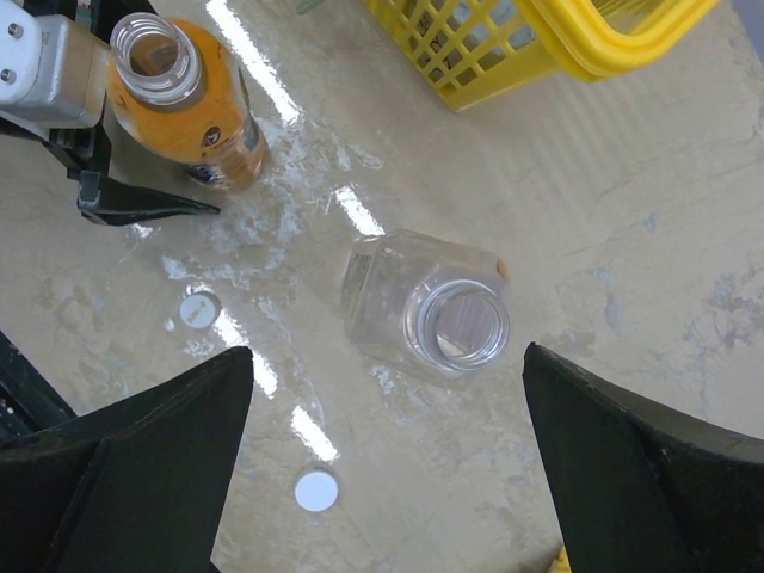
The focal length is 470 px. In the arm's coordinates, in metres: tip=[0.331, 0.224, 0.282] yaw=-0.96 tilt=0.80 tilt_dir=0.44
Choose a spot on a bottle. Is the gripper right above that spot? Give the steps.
Bottle: pixel (176, 90)
Where the gripper would land: (355, 310)
Error right in the picture ≈ -0.078 m
Error up in the picture ≈ 0.098 m
Picture right, in the arm's axes = (cos(yaw), sin(yaw)) = (cos(-0.96), sin(-0.96)) = (0.574, -0.819)
Picture up, in the arm's axes = (-sin(yaw), cos(yaw)) = (0.819, 0.574)
Move = error right × picture right + error up × picture up = -0.078 × (0.574, -0.819) + 0.098 × (0.819, 0.574) = (0.035, 0.120) m
Target = tip + move = (0.331, 0.224) + (0.035, 0.120) = (0.366, 0.344) m
Length of the move = √(0.035² + 0.120²) = 0.125 m
Lined up (within 0.02 m)? 0.125 ≥ 0.02, so no
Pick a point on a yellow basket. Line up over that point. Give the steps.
Yellow basket: pixel (475, 48)
Where the gripper would land: (355, 310)
Error right in the picture ≈ 0.077 m
Error up in the picture ≈ 0.154 m
Picture right, in the arm's axes = (cos(yaw), sin(yaw)) = (cos(-0.96), sin(-0.96)) = (0.574, -0.819)
Picture up, in the arm's axes = (-sin(yaw), cos(yaw)) = (0.819, 0.574)
Move = error right × picture right + error up × picture up = 0.077 × (0.574, -0.819) + 0.154 × (0.819, 0.574) = (0.170, 0.025) m
Target = tip + move = (0.331, 0.224) + (0.170, 0.025) = (0.501, 0.249) m
Length of the move = √(0.170² + 0.025²) = 0.172 m
Lined up before the move (within 0.02 m)? 0.172 ≥ 0.02, so no
